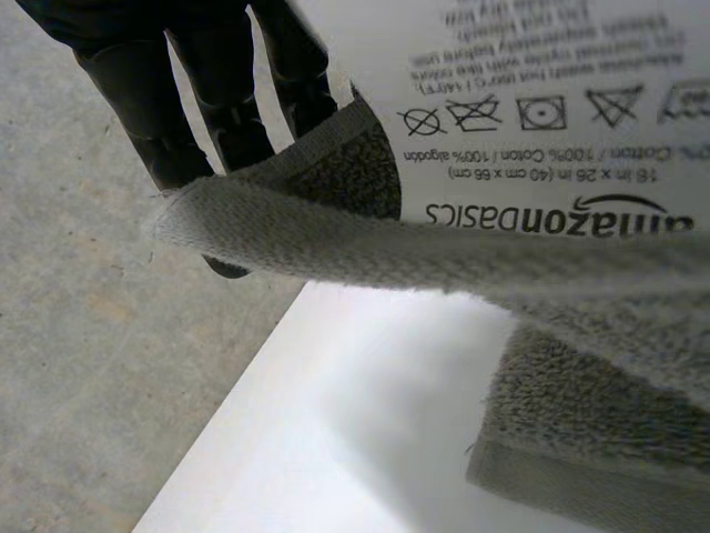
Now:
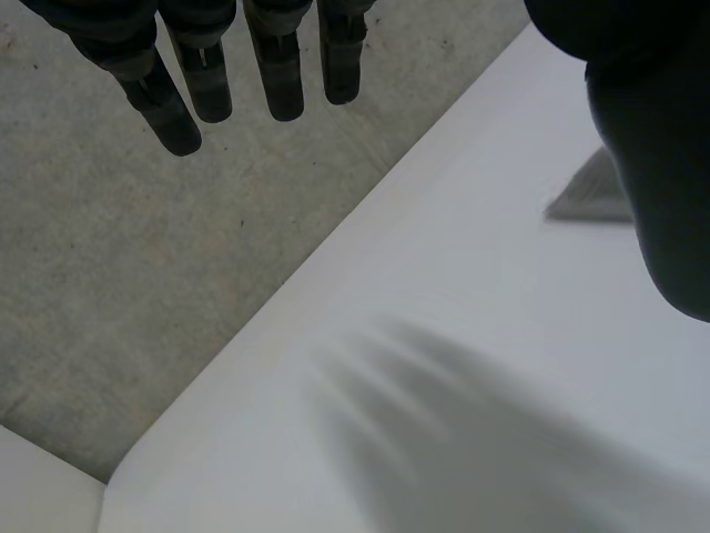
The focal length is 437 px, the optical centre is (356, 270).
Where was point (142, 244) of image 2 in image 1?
[93, 299]
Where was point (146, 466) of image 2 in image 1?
out of view
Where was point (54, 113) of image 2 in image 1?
out of view
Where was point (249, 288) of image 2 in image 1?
[235, 334]
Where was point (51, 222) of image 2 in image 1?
out of view
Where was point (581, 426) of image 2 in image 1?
out of view
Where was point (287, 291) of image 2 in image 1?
[283, 331]
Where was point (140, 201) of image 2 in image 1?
[84, 245]
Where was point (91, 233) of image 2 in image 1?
[24, 293]
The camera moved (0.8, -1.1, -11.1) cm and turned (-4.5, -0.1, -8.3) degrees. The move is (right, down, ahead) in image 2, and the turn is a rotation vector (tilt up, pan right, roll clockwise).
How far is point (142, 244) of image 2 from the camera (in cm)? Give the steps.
In image 1: (93, 299)
Lens distortion: small
Without the rotation = (93, 299) rotated by (4.5, 0.1, 8.3) degrees = (95, 227)
Parallax in x = 95 − 142 = -47 px
Pixels from centre = 95 − 356 = -261 px
Depth = (focal length × move right − pixels from centre × move ahead) / parallax = (437 × 0.8 − (-261) × (-11.1)) / (-47) = (349.6 − 2897.1) / (-47) = -2547.5 / (-47) = 54.2 cm
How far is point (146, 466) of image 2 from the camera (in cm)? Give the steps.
In image 1: out of view, so can't triangulate
Depth by eye ≈ 47.2 cm
